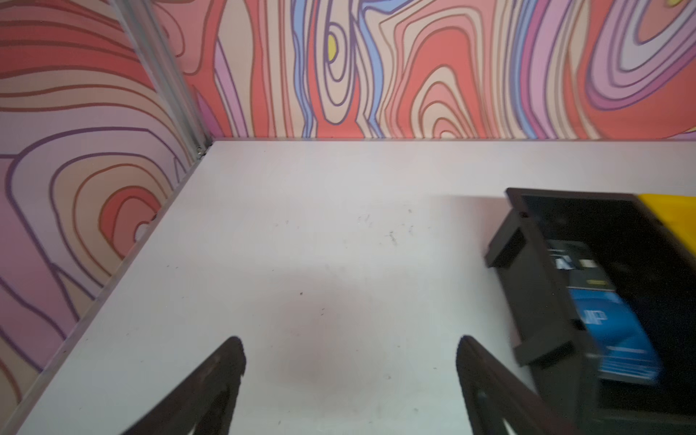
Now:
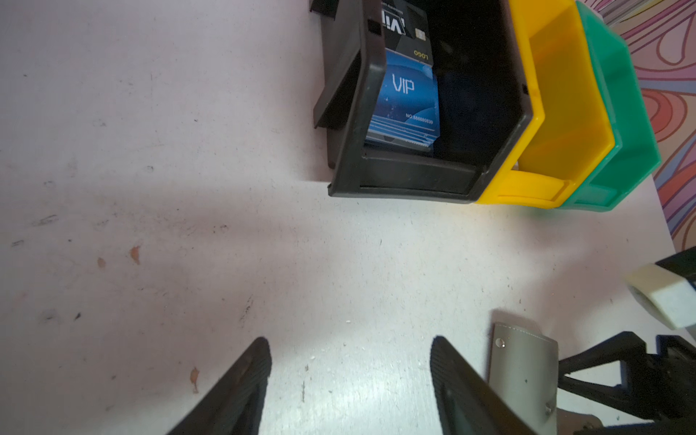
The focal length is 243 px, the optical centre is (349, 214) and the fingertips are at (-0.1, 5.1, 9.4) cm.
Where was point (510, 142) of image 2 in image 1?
out of view
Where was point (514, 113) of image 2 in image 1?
out of view
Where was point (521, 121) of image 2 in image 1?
out of view
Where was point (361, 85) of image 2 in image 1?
[581, 368]
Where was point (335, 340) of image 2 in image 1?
out of view
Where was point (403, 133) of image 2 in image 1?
[612, 367]
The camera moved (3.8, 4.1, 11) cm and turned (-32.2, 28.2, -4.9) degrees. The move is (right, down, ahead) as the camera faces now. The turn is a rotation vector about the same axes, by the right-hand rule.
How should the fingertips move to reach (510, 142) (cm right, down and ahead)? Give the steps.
Match in image 1: out of view, so can't triangulate
Depth ~ 16.1 cm
Right of the camera ~ 10.6 cm
Down from the camera ~ -4.4 cm
Offset = (right, down, depth) - fingertips = (10.6, -4.4, 16.1) - (-0.1, 5.1, 9.4) = (10.7, -9.5, 6.7) cm
Between the fingers? no
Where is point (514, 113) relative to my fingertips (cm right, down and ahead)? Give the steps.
Match in image 1: out of view, so can't triangulate
Depth ~ 15.8 cm
Right of the camera ~ 10.7 cm
Down from the camera ~ -6.1 cm
Offset = (right, down, depth) - fingertips = (10.7, -6.1, 15.8) - (-0.1, 5.1, 9.4) = (10.8, -11.2, 6.4) cm
Between the fingers? no
